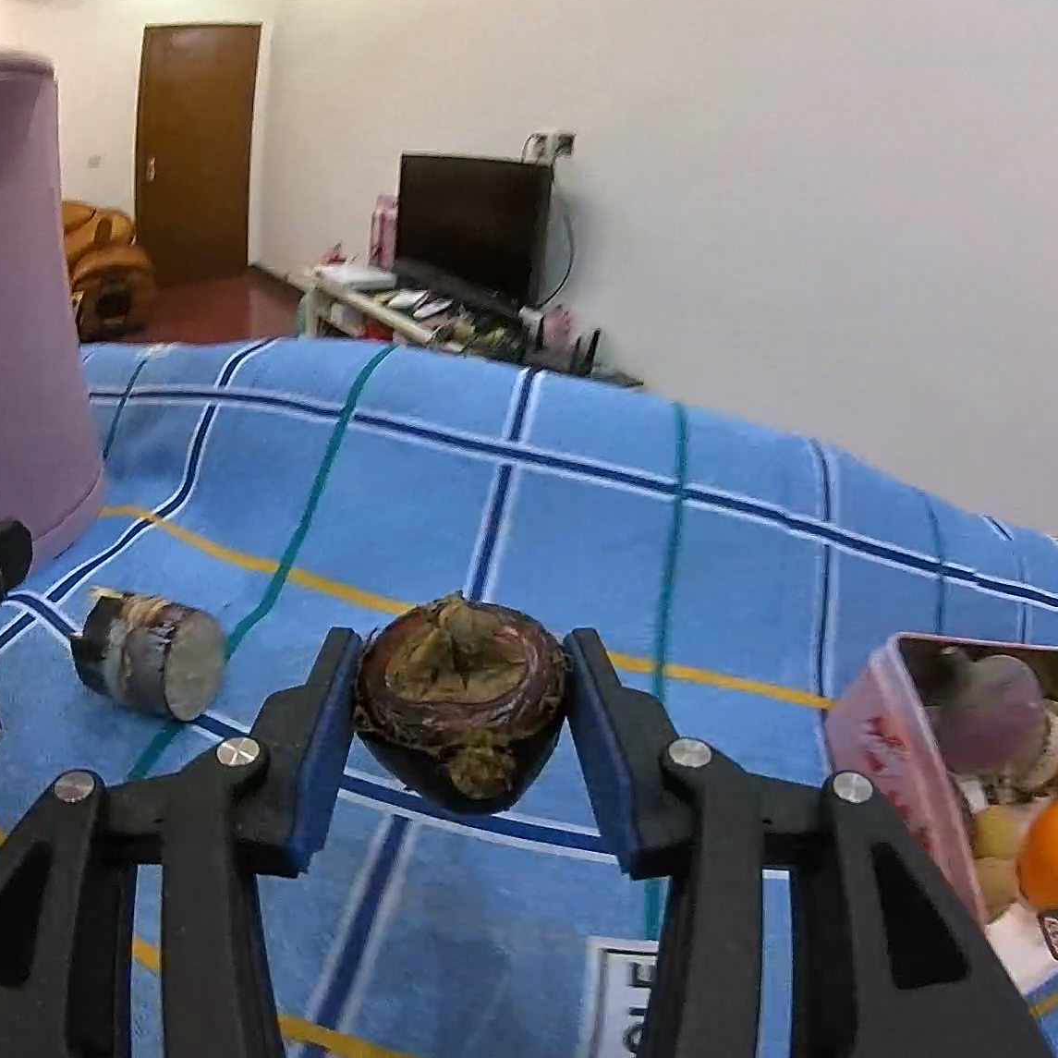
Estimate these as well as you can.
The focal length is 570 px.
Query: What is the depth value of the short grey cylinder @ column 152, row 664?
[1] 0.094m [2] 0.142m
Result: [2]
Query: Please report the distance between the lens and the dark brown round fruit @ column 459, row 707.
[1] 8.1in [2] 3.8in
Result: [2]
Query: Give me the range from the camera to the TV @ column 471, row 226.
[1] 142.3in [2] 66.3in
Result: [2]
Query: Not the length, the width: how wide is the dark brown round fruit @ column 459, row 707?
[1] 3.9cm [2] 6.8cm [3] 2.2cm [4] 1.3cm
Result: [1]
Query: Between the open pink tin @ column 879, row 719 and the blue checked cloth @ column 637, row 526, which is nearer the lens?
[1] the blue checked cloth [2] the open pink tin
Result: [2]
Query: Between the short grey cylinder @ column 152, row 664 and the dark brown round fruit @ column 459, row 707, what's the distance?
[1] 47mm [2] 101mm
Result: [2]
